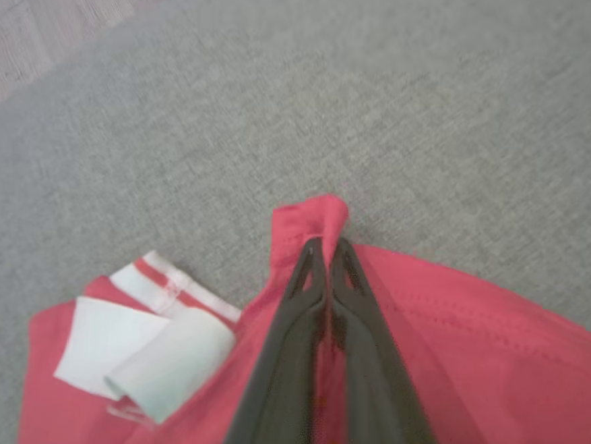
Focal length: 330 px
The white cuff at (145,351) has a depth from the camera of 9.8 cm.
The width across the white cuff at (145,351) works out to 2.1 cm.
